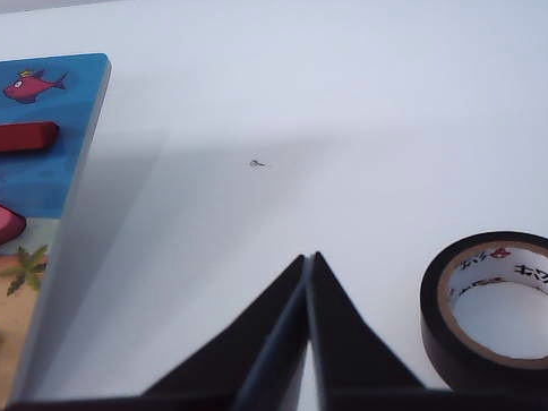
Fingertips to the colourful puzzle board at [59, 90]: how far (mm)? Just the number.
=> 178
